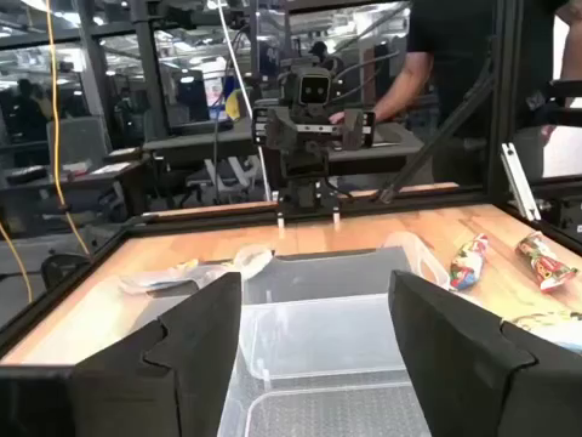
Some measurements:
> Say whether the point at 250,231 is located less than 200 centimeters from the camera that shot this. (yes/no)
yes
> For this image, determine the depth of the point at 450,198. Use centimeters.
It's 77.8 centimeters away.
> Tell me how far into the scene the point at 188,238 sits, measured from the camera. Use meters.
Roughly 0.744 meters.
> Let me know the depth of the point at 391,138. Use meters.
Maybe 1.125 meters.
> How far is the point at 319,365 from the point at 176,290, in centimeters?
That's roughly 25.4 centimeters.
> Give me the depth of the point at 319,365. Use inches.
I'd say 14.3 inches.
